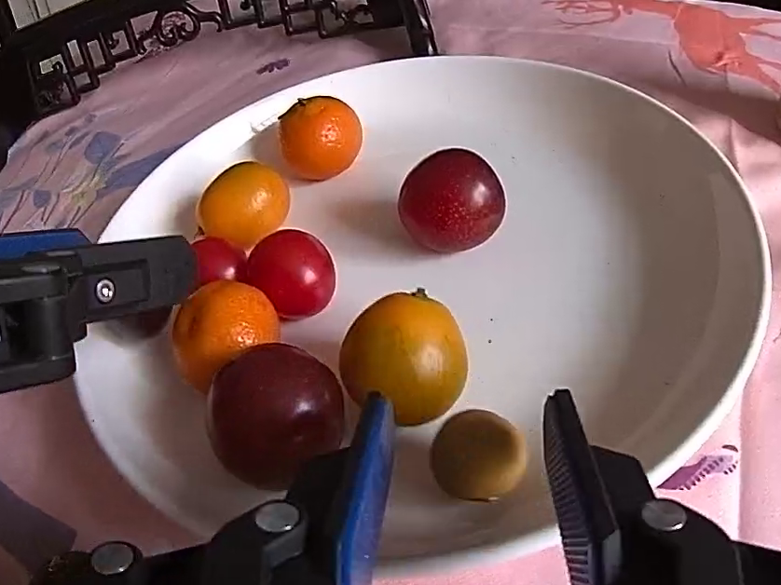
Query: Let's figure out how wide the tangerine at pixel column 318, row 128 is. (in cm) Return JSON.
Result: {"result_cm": 3.7}
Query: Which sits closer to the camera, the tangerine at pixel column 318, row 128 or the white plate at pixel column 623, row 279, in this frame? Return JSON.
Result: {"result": "white plate"}
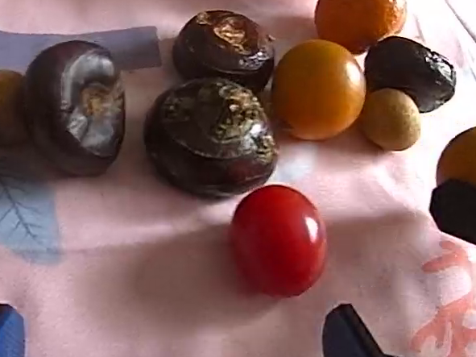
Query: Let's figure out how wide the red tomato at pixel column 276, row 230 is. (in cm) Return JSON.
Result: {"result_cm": 2.7}
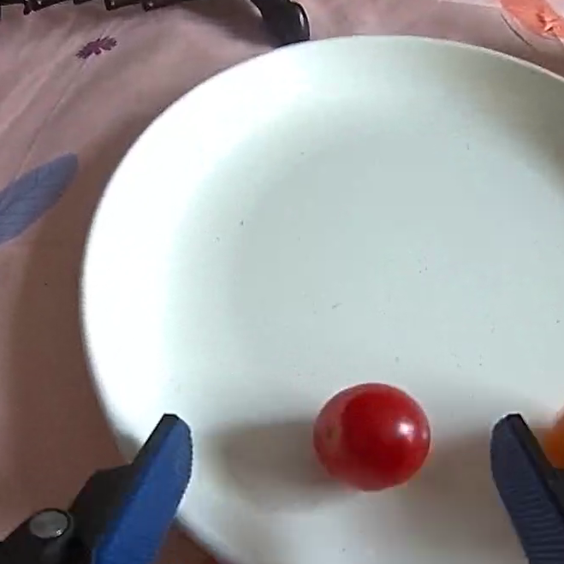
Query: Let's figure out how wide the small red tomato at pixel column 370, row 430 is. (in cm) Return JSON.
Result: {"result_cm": 3.0}
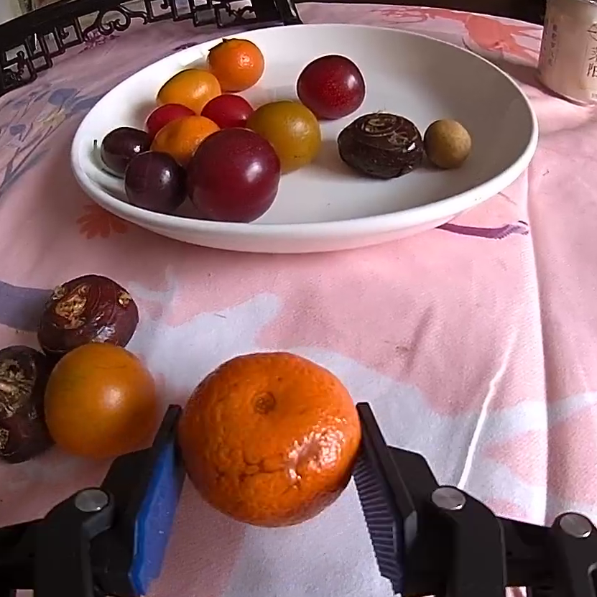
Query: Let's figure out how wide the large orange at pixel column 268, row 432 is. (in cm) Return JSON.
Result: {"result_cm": 4.2}
